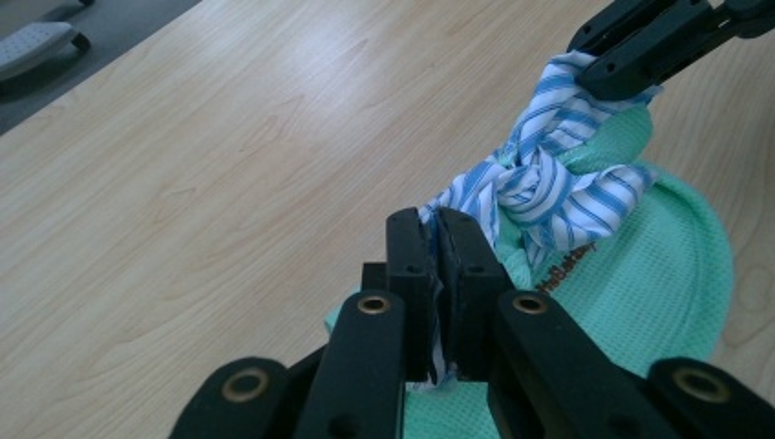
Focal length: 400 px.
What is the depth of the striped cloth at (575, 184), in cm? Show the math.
True size: about 4.6 cm
Edge pixels: (514, 131), (621, 224)
Size in pixels = sqrt((621 - 514)^2 + (224 - 131)^2) = 142 px
Distance from the camera = focal length * true size / size in pixels = 400 * 4.6 / 142 = 13.0 cm
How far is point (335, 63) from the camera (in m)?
0.299
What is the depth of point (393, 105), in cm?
26.8
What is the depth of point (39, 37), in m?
1.298
